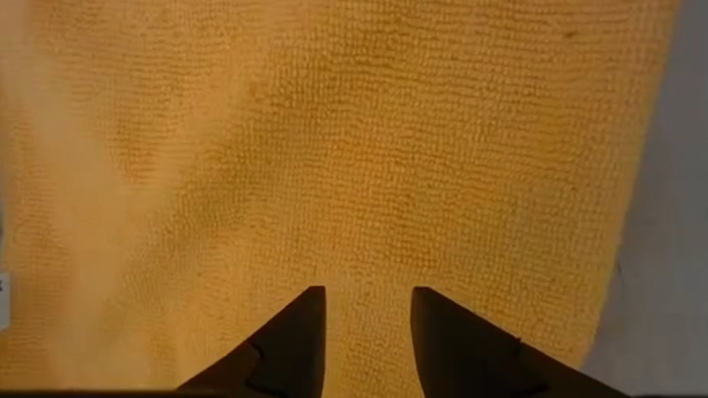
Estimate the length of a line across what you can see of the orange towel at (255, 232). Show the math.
Real size ≈ 20.6 cm
Edge pixels: (4, 232), (620, 232)
Size in the image = 620 - 4 = 616 px
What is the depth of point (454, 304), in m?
0.094
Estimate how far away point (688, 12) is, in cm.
10.4
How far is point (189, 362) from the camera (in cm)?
15.6
